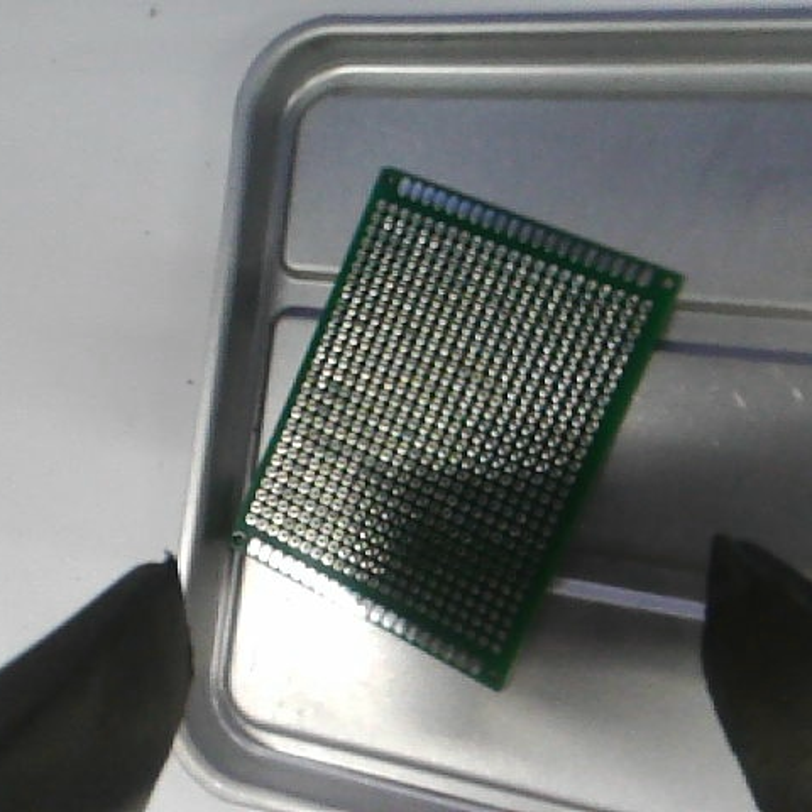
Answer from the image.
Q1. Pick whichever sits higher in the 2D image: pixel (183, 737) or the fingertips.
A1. the fingertips

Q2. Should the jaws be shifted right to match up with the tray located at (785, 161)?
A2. yes

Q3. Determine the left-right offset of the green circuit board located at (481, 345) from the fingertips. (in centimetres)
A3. right: 0.6 cm

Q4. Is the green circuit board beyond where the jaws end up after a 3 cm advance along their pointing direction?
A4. yes

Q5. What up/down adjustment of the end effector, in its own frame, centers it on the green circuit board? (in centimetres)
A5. up: 2.3 cm

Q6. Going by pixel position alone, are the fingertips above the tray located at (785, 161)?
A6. no

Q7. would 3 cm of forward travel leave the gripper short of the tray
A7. yes

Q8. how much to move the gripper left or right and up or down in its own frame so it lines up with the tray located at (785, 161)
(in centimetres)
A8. right: 5.8 cm / up: 5.6 cm

